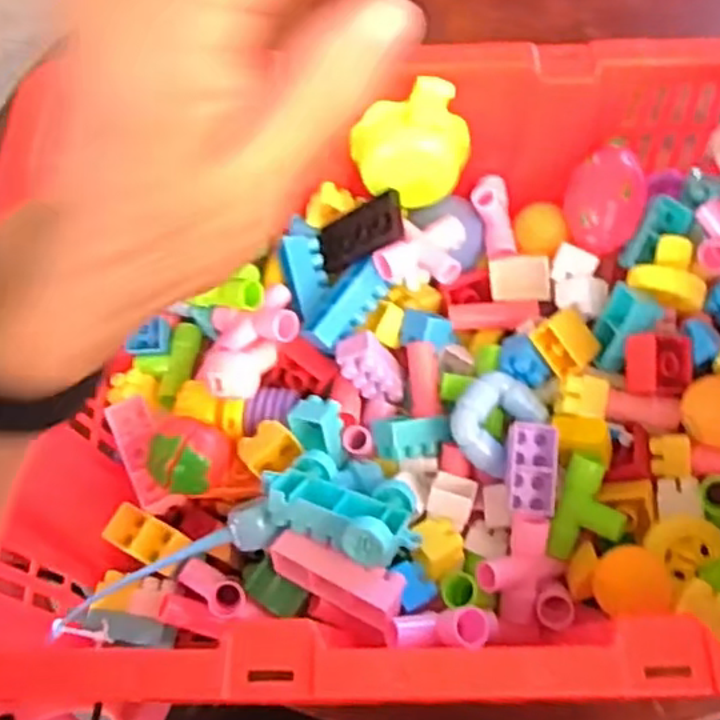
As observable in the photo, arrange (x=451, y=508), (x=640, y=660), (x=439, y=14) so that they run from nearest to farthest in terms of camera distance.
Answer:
(x=640, y=660) < (x=451, y=508) < (x=439, y=14)

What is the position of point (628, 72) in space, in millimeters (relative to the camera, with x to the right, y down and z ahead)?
(156, -166, 449)

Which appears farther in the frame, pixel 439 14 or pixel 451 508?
pixel 439 14

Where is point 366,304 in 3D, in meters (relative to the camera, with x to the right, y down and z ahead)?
(0.005, -0.033, 0.479)

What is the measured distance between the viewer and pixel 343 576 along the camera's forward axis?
15.69 inches

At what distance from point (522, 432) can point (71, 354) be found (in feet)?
0.907

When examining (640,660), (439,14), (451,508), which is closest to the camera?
(640,660)

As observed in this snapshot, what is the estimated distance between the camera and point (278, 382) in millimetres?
480

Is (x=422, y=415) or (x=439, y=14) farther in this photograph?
(x=439, y=14)

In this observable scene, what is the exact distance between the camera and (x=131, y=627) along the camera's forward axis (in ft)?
1.430

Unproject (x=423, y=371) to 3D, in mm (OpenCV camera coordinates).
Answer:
(39, 7, 464)

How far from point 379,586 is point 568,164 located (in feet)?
0.944

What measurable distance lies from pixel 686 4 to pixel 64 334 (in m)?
0.673

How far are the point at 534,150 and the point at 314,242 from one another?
0.493 ft

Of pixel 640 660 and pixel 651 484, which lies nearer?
pixel 640 660

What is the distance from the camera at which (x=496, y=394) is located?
43.5 centimetres

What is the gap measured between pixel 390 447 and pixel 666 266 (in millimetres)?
194

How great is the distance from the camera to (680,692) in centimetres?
29.1

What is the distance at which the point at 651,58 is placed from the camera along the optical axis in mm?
446

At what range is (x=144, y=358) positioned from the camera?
50.8 cm

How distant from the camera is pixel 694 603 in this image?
1.192 feet

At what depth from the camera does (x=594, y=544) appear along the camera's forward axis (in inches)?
16.40

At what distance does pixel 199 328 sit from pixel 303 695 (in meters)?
0.276
